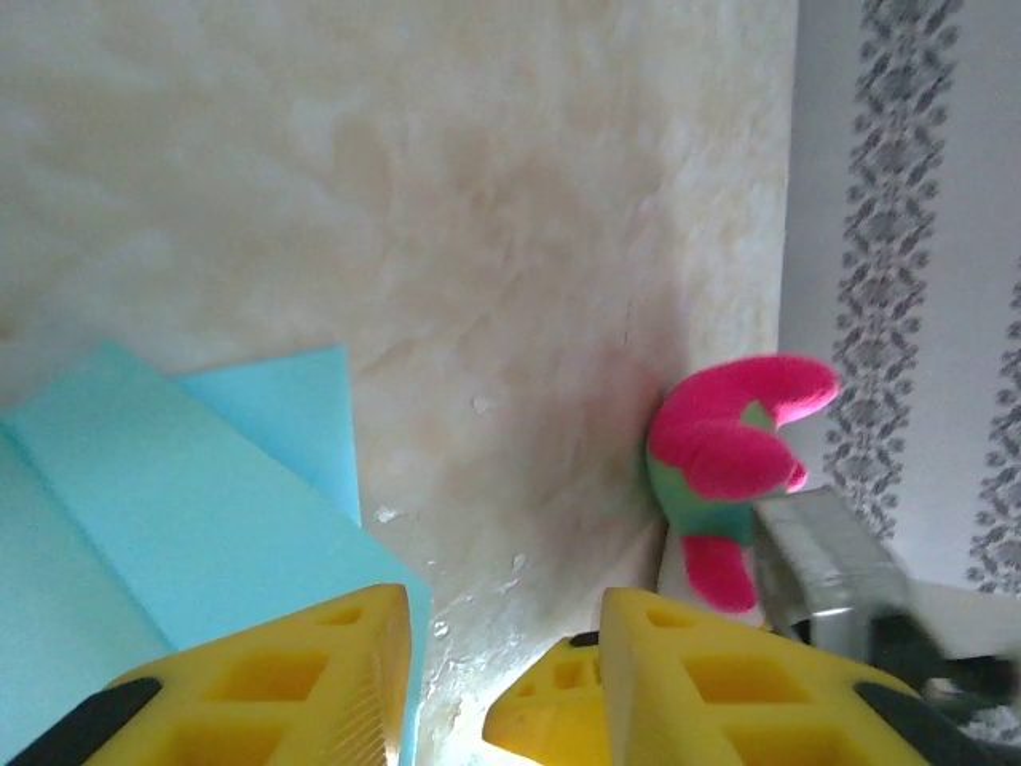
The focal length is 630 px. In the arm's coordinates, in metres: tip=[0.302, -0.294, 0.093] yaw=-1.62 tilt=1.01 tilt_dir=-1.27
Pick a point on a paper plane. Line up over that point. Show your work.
Paper plane: at (176, 493)
Going straight down, the gripper lands at: (207, 509)
Gap right in the image ≈ -0.006 m
Gap up in the image ≈ 0.006 m
Image right, in the arm's axes = (cos(yaw), sin(yaw)) = (cos(-1.62), sin(-1.62)) = (-0.049, -0.999)
Image up, in the arm's axes = (-sin(yaw), cos(yaw)) = (0.999, -0.049)
Move = gap right · image right + gap up · image up = -0.006 · (-0.049, -0.999) + 0.006 · (0.999, -0.049) = (0.006, 0.006) m
Target = tip + move = (0.302, -0.294) + (0.006, 0.006) = (0.308, -0.288) m
Distance to move = √(0.006² + 0.006²) = 0.008 m
Already lined up (within 0.02 m)? 0.008 < 0.02, so yes
